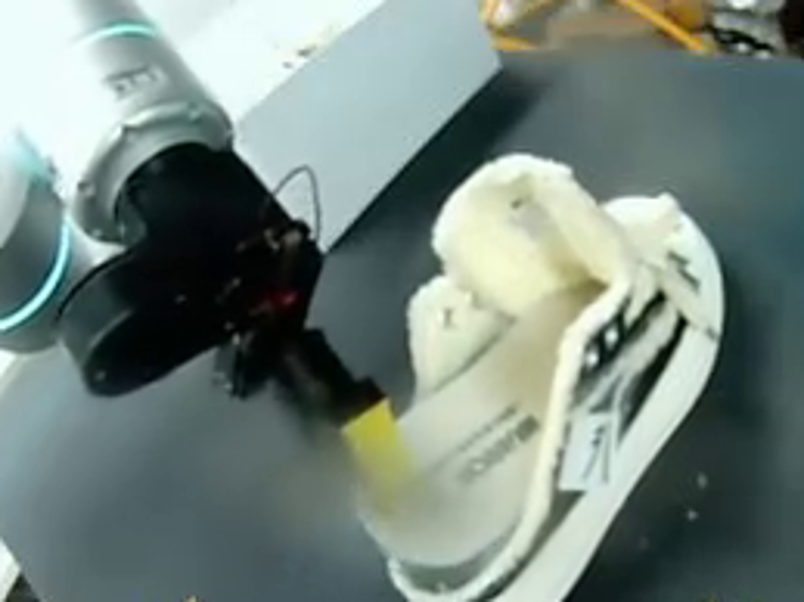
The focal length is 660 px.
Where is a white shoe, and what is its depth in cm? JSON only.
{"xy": [538, 290], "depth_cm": 31.6}
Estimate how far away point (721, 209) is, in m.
0.398
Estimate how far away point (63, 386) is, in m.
0.600
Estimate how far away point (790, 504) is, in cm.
27.7
